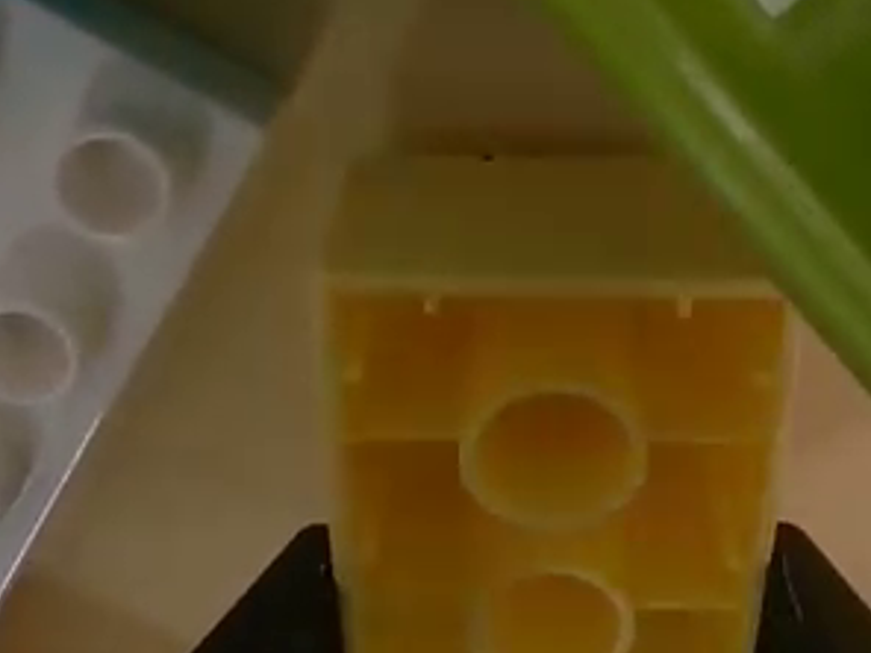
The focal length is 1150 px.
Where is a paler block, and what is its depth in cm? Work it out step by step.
Location: (554, 327)
Endpoints: (339, 473), (772, 473)
Size in pixels = 772 − 339 = 433 px
True size ≈ 3.1 cm
Distance = focal length × true size ÷ size in pixels = 1150 × 3.1 ÷ 433 = 8.2 cm
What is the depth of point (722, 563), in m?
0.084
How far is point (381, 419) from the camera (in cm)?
7.9
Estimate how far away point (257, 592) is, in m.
0.078
